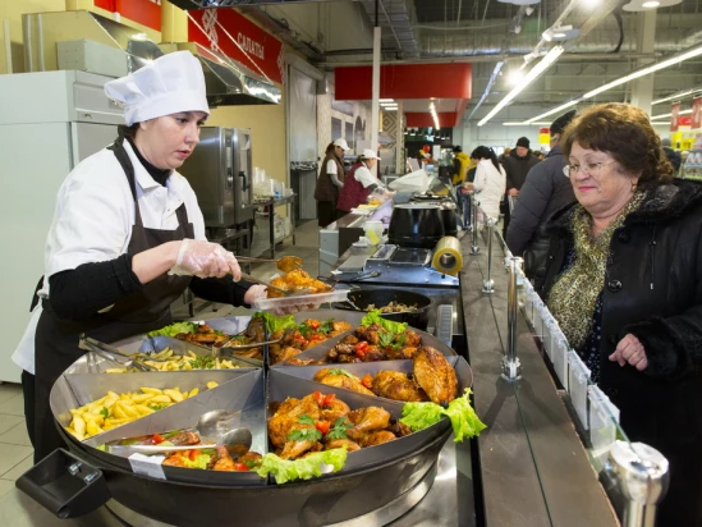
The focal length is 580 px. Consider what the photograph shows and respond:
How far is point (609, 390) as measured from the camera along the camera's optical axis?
1960mm

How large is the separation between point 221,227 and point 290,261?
4648 millimetres

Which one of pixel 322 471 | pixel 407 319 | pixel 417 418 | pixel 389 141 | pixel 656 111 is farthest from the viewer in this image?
pixel 656 111

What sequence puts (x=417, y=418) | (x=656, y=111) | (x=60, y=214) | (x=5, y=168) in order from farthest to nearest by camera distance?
1. (x=656, y=111)
2. (x=5, y=168)
3. (x=60, y=214)
4. (x=417, y=418)

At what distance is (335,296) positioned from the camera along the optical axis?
78.3 inches

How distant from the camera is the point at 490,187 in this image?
9427 mm

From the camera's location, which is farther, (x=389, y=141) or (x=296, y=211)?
(x=389, y=141)

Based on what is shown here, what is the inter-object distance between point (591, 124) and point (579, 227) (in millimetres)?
386

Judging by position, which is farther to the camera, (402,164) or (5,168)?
(402,164)

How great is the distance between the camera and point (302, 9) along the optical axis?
38.1ft

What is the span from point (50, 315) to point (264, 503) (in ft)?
4.09

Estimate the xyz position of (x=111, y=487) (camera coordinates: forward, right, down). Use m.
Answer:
(1.09, -0.45, 0.42)

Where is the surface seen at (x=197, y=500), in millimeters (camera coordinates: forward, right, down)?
(1039, -275, 426)

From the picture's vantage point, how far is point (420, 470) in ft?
3.90

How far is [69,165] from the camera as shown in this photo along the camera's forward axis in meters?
4.09

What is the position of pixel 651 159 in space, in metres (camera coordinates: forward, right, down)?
(1.98, 1.02, -0.35)

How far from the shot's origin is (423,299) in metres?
2.28

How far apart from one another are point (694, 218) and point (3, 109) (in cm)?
432

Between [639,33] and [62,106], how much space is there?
44.7 feet

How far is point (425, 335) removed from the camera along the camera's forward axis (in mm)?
1796

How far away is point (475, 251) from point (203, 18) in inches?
226

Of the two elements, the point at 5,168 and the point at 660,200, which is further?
the point at 5,168

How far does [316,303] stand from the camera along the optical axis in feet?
6.48
